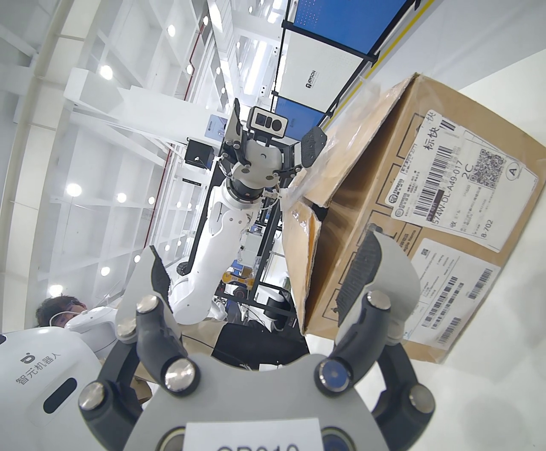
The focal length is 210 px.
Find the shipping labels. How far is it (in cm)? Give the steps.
Position in the image: (466, 170)
Opposite edges: (440, 231), (486, 141)
Size in the image = √((486 - 440)² + (231 - 141)²) = 101 px
True size ≈ 8.2 cm
Depth = focal length × true size / size in the image = 210 × 8.2 / 101 = 17.0 cm
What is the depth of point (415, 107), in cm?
15.1
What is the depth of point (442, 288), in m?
0.187
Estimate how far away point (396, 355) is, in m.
0.072
